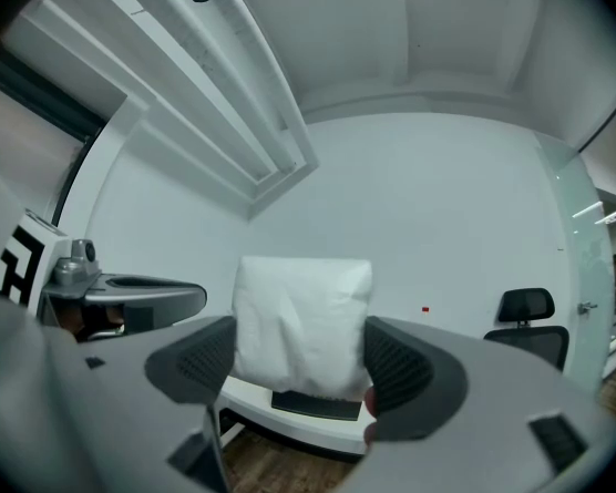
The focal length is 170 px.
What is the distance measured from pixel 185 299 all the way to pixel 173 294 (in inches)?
0.55

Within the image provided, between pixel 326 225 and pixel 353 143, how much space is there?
2.291ft

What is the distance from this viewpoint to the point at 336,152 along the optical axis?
1155 millimetres

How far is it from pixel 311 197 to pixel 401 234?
2.022ft

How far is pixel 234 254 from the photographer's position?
3.634 ft

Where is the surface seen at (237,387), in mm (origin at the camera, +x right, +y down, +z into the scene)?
(-190, 405, 375)

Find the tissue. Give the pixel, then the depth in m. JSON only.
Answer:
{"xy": [304, 325], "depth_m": 0.090}

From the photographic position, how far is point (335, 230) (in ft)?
3.317

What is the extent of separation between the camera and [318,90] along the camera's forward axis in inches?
65.15

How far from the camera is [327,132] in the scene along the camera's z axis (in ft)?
4.058

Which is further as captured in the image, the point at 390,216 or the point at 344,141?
the point at 344,141

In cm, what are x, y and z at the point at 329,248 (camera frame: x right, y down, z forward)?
(12.9, 1.4, 99.4)

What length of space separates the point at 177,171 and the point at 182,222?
0.917 ft

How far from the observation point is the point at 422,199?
34.83 inches

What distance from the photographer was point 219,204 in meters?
0.978

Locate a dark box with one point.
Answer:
(316,403)

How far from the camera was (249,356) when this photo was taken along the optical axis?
0.087 metres

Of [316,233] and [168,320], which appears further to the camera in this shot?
[316,233]
